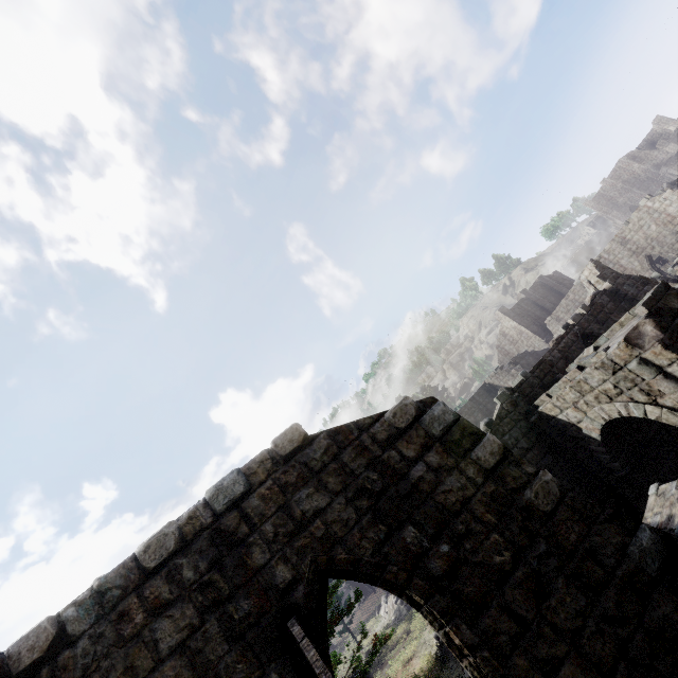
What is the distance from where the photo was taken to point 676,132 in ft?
222

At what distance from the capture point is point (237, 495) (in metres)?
5.38

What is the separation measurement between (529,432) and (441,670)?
36.8 ft

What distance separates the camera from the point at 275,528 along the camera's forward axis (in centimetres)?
515

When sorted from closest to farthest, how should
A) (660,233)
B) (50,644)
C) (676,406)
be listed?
(50,644), (676,406), (660,233)

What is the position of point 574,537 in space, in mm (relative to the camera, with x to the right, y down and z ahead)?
(3487, 2939, 5016)

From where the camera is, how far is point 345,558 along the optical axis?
4.89m

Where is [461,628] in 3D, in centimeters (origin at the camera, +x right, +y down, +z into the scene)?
(161, 381, 445)

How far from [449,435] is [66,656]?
6.16 m

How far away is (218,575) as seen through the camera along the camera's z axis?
483 centimetres

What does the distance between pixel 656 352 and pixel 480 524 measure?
6408 mm

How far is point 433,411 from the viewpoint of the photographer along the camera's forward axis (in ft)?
20.0

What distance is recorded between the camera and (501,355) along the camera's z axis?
45344 mm

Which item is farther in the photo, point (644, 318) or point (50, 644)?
point (644, 318)

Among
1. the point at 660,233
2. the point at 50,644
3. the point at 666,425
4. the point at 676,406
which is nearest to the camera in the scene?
the point at 50,644

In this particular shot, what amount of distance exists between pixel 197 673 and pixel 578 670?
4778 millimetres

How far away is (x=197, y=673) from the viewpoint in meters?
4.27

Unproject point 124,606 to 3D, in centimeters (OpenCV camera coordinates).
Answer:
(-295, 368, 466)

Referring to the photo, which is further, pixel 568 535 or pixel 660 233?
pixel 660 233

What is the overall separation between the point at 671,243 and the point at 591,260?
15169 millimetres

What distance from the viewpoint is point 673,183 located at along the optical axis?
106 ft

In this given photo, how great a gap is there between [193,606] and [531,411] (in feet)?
39.0

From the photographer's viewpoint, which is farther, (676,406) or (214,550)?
(676,406)
